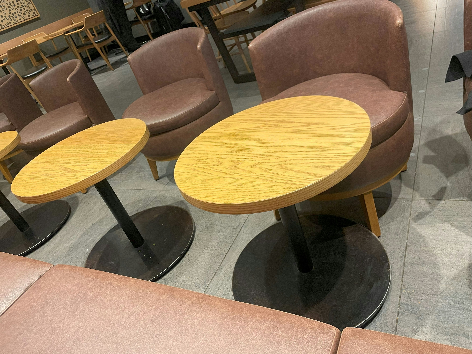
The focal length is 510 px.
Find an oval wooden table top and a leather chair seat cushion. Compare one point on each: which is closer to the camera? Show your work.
Oval wooden table top: at (274, 155), depth ≈ 141.0 cm
Leather chair seat cushion: at (360, 94), depth ≈ 177.5 cm
Depths: 141.0 < 177.5
Closer: oval wooden table top
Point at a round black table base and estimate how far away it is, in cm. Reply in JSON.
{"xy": [330, 275], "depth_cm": 168.9}
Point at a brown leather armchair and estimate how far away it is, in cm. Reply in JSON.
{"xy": [176, 93], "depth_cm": 240.7}
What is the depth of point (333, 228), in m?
1.863
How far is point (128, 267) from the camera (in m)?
2.050
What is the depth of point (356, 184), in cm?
169.9
